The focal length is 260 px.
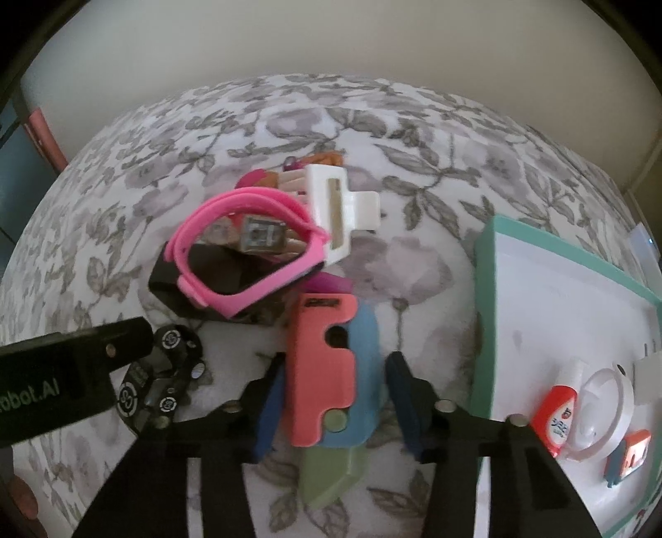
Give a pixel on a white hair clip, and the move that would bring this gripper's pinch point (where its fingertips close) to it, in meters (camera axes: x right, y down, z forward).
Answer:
[344, 203], offset (0.003, -0.083, -0.002)

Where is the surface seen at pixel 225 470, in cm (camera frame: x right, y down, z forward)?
(-2.8, 4.5, 4.9)

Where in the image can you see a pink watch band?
(248, 253)

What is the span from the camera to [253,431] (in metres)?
0.066

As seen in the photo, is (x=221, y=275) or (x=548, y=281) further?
(x=548, y=281)

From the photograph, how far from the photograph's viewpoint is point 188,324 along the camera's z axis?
13.5 cm

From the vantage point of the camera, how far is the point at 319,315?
0.111m

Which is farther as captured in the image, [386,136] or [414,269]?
[386,136]

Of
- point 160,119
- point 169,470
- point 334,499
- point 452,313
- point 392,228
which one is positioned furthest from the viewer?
point 160,119

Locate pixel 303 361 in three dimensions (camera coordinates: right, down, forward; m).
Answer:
(-0.014, 0.029, 0.104)

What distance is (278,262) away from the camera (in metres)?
0.105

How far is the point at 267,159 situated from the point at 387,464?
0.776ft

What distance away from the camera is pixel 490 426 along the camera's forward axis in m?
0.064

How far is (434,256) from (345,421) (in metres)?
0.109

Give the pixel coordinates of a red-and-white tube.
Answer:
(557,418)

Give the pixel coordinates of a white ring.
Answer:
(600, 410)

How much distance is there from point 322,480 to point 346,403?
0.136 feet

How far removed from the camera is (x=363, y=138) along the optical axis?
0.669ft

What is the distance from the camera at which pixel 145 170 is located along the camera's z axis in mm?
200

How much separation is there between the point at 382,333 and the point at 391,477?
0.077 metres

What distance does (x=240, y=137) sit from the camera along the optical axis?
21.2 centimetres
